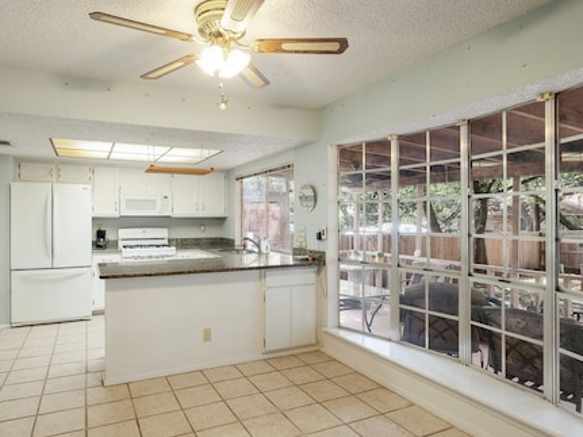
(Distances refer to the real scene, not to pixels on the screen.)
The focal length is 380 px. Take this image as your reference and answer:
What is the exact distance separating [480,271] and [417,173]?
88 cm

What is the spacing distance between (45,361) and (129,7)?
121 inches

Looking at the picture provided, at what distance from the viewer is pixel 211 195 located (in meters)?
5.89

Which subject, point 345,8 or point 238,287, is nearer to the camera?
point 345,8

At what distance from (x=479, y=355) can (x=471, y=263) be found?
26.6 inches

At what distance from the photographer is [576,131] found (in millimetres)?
2275

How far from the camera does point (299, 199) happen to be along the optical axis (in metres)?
4.05

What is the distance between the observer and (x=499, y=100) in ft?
8.03

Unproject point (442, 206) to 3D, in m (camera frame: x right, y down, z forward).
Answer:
(1.11, -0.09, 2.98)

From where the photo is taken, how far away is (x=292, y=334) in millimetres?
3674

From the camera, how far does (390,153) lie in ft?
11.1

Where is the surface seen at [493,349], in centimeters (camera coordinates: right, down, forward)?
(133, 88, 269)

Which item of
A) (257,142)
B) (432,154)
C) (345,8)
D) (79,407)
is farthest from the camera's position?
(257,142)

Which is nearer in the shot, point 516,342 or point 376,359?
point 516,342

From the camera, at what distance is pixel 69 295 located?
4335mm

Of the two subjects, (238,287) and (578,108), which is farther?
(238,287)

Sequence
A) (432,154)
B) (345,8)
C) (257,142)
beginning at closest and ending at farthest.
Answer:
(345,8), (432,154), (257,142)

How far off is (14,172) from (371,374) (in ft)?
15.2

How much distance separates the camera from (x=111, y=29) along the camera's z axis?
2.04m

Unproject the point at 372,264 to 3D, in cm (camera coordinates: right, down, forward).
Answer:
(70, 41, 348)

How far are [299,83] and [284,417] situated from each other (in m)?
2.46

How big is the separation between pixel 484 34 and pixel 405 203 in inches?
51.2

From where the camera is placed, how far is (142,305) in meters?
2.98
